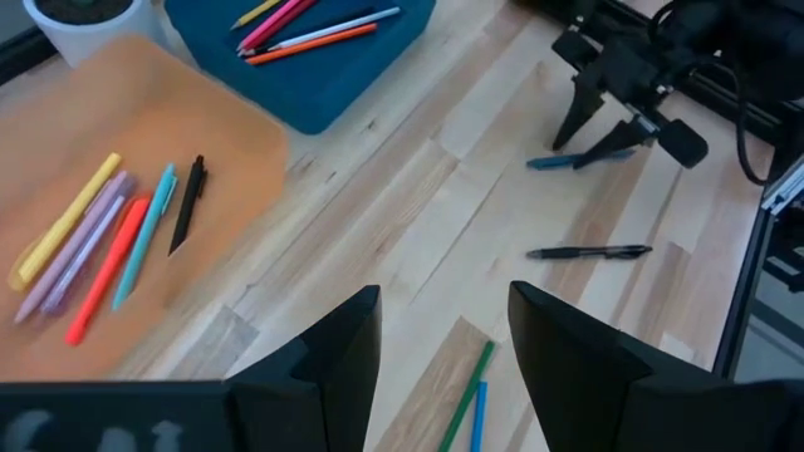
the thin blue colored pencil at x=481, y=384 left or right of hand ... right
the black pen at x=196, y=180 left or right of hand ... left
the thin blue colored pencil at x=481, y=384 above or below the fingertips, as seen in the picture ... below
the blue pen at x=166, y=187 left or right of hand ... left
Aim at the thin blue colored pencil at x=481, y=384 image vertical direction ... down
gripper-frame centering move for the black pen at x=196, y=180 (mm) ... 207 left / 30 down
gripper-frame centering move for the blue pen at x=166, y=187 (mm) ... 231 left / 34 down
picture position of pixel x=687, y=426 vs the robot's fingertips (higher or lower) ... lower
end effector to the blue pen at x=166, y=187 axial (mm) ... 264
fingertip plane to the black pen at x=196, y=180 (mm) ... 274
